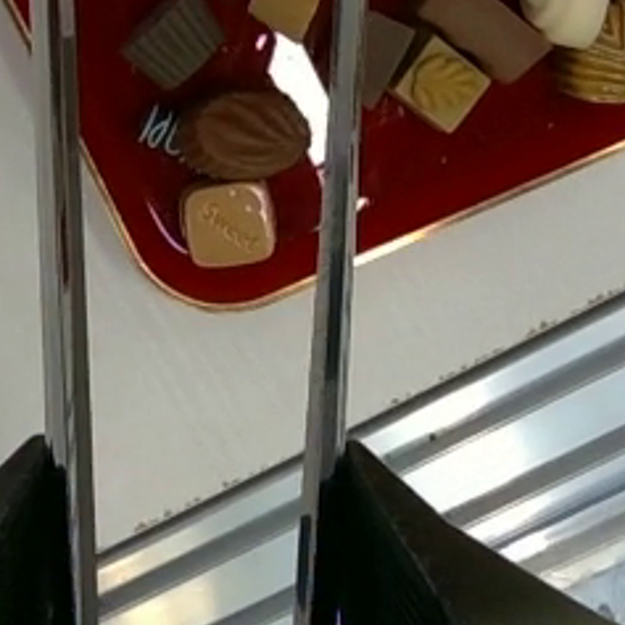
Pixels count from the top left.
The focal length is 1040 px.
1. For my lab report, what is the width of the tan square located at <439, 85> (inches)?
0.8 inches
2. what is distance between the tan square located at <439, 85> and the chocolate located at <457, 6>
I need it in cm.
2.1 centimetres
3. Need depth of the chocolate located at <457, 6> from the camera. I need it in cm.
26.2 centimetres
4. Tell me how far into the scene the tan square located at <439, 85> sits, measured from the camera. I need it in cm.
27.2 centimetres
